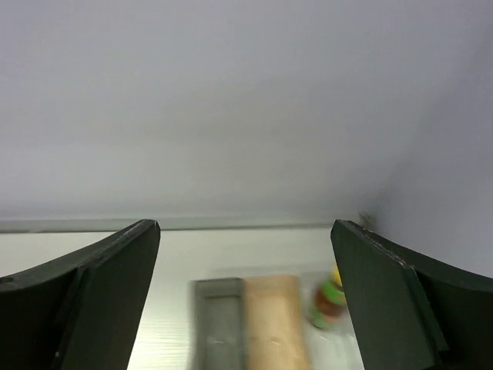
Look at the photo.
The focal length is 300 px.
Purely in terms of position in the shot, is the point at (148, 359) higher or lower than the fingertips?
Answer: lower
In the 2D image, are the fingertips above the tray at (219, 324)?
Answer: yes
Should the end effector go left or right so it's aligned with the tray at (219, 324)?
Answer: left
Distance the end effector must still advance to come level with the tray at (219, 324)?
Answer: 2.7in
